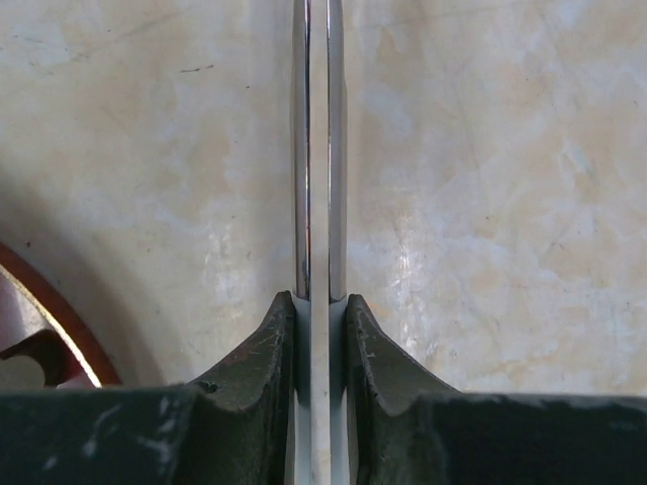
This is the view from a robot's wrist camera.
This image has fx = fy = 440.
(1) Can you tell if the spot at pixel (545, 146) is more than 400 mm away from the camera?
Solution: no
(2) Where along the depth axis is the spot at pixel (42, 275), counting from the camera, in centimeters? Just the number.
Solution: 17.3
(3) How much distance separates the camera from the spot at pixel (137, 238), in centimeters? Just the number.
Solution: 17.3
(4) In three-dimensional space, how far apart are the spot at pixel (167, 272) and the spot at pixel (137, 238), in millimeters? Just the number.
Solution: 17
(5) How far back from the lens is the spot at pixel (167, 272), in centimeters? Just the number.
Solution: 17.5
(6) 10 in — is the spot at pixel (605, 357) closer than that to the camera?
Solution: yes
